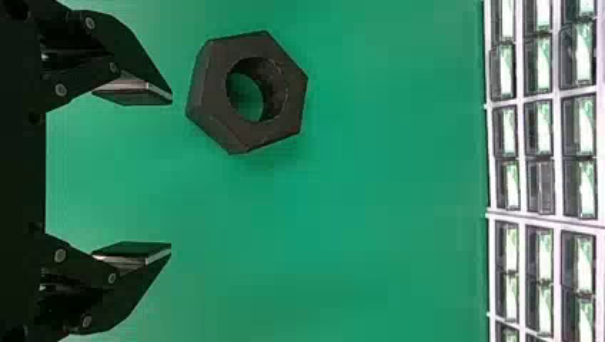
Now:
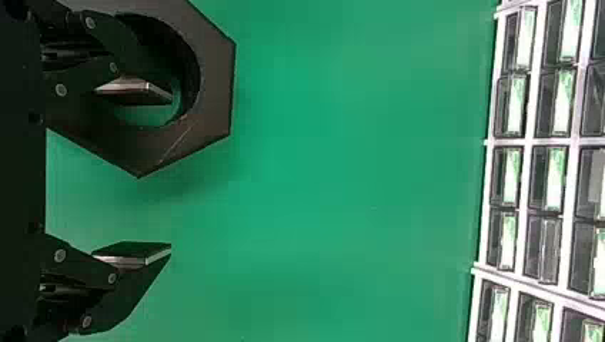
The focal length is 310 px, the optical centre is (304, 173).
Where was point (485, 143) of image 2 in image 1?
[485, 107]
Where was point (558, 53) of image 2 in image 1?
[535, 23]
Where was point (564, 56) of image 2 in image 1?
[539, 25]
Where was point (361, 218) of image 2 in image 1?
[387, 177]
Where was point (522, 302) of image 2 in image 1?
[529, 233]
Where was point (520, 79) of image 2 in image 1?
[506, 48]
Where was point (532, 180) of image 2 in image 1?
[526, 132]
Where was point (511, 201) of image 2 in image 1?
[511, 152]
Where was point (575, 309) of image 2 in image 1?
[570, 230]
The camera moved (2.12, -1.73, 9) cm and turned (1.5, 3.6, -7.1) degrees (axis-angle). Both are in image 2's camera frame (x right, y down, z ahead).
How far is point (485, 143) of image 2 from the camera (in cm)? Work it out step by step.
Same point in image 1: (485, 107)
Lens distortion: small
With the camera's turn undone = (485, 107) rotated by (-1.5, -3.6, 7.1) degrees = (465, 138)
Shift in x = 465 - 485 = -20 px
Pixels from centre = 465 - 304 = 161 px
Depth = (focal length * move right - pixels from centre * move ahead) / shift = (310 * 2.12 - 161 * 9) / (-20) = (657.2 - 1449) / (-20) = -791.8 / (-20) = 39.6 cm
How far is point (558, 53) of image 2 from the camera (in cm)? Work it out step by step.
Same point in image 1: (535, 23)
Lens distortion: small
With the camera's turn undone = (535, 23) rotated by (-1.5, -3.6, 7.1) degrees = (519, 66)
Shift in x = 519 - 558 = -39 px
Pixels from centre = 519 - 304 = 215 px
Depth = (focal length * move right - pixels from centre * move ahead) / shift = (310 * 2.12 - 215 * 9) / (-39) = (657.2 - 1935) / (-39) = -1277.8 / (-39) = 32.8 cm
